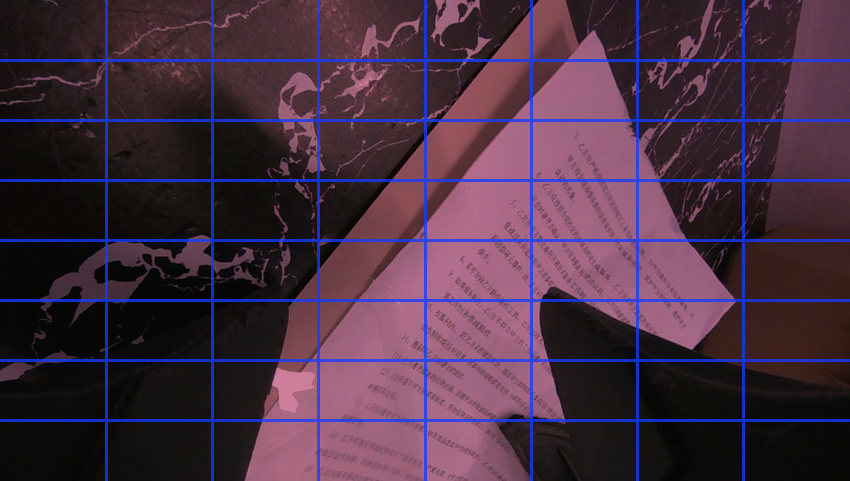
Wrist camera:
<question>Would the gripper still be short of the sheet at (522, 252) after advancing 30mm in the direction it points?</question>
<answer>Yes</answer>
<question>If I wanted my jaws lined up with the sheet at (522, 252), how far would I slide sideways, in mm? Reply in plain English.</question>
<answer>The side offset from the fingertips to the sheet at (522, 252) works out to 57mm to the right.</answer>
